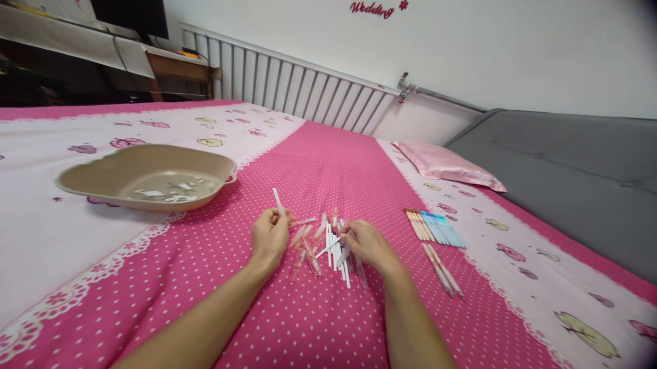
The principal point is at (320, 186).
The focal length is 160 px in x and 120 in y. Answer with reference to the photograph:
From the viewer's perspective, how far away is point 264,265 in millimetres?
206

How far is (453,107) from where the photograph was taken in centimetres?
139.2

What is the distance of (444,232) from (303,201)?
434 mm

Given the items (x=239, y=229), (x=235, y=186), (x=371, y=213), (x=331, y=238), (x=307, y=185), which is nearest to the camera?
(x=239, y=229)

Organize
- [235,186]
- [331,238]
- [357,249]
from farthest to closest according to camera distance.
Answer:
[235,186] > [331,238] > [357,249]

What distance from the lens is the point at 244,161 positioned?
0.53 m

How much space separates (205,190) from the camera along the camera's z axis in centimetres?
37.3

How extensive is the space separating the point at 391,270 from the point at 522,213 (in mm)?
1058

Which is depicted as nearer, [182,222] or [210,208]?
[182,222]

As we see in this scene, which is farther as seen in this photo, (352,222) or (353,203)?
(353,203)

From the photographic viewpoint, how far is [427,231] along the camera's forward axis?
0.46 meters

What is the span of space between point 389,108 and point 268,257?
1.78m

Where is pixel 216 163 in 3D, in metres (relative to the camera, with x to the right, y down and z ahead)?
(-0.273, -0.081, 0.426)

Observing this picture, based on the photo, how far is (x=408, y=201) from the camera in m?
0.60

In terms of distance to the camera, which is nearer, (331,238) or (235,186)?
(331,238)

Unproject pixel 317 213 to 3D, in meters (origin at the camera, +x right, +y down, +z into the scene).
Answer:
(-0.007, 0.089, 0.411)

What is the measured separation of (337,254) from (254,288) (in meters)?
0.17

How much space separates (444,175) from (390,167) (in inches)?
13.46

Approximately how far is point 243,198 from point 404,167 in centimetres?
93.5

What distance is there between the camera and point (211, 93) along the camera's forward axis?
150.5cm

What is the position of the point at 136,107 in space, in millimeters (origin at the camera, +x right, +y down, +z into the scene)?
(-766, -438, 671)

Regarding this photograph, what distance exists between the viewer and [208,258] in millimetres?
251

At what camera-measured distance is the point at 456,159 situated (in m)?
1.02
